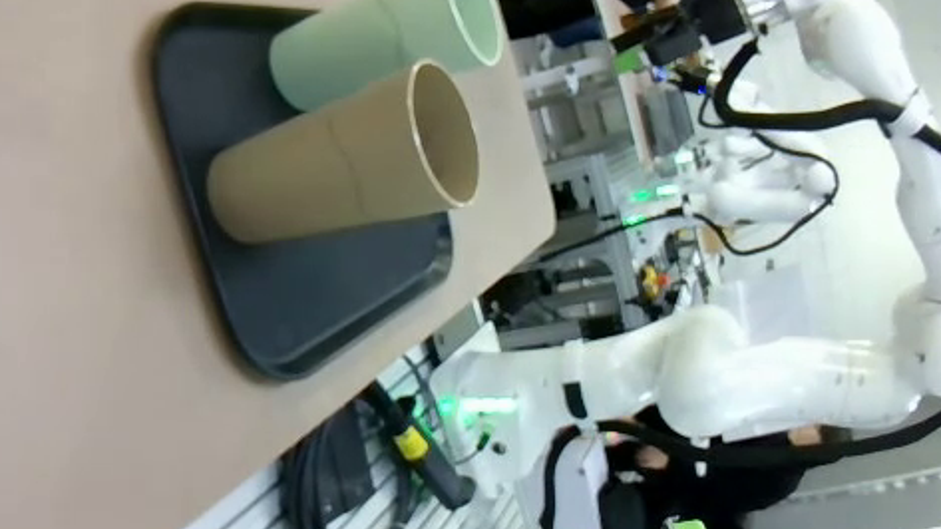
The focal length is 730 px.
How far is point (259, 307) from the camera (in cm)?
47.2
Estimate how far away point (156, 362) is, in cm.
38.6
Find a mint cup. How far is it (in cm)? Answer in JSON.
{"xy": [438, 14], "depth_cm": 44.8}
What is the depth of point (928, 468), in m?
3.697
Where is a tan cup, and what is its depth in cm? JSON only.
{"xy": [384, 154], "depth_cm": 37.6}
